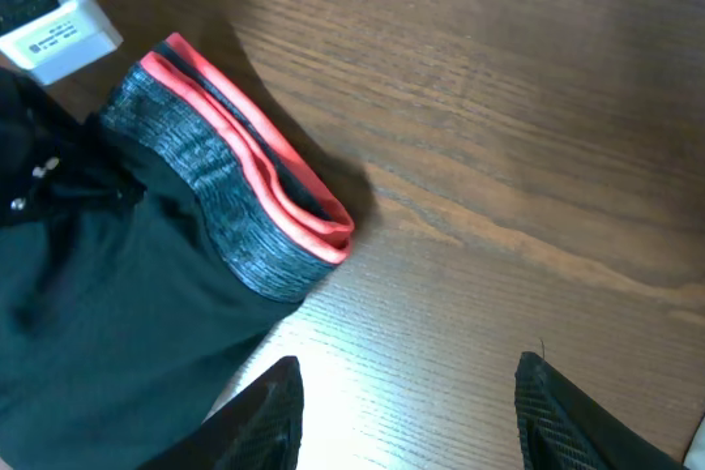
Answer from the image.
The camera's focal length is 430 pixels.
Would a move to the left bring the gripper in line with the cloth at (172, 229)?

yes

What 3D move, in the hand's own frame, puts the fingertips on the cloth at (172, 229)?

14.8 centimetres to the left, 3.7 centimetres down, 17.0 centimetres forward

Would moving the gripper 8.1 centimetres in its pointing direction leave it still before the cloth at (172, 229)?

yes

